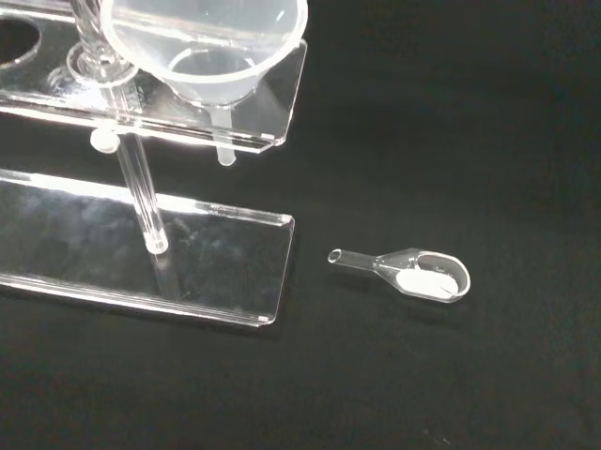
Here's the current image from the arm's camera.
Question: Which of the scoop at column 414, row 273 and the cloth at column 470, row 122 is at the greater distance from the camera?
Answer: the cloth

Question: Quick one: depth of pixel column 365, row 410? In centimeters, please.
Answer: 38.2 centimeters

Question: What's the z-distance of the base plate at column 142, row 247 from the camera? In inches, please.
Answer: 17.3 inches

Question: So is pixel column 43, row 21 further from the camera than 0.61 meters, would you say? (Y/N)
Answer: N

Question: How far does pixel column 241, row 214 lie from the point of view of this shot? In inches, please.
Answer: 18.3 inches

